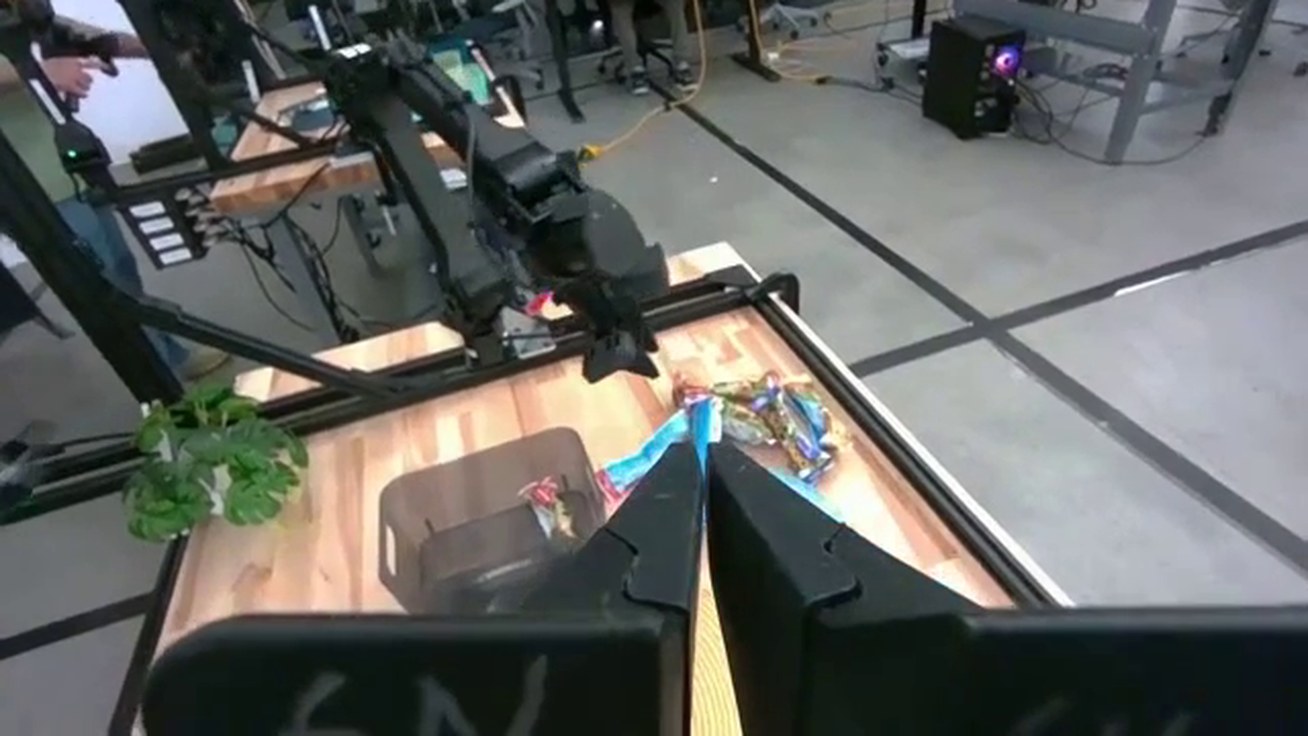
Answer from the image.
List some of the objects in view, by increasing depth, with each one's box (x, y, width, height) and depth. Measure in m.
1. wrapped candy: [519, 476, 57, 64], 0.663 m
2. green potted plant: [125, 384, 184, 158], 0.671 m
3. black computer tower: [922, 16, 104, 123], 3.186 m

